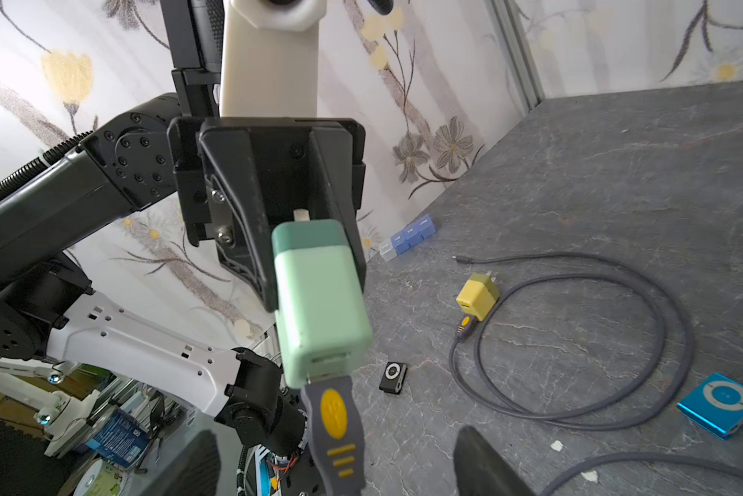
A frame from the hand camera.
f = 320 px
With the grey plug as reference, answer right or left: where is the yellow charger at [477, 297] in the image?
Right
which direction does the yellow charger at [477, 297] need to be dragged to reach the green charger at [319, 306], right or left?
Left
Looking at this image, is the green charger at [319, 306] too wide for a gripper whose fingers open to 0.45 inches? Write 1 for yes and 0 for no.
1
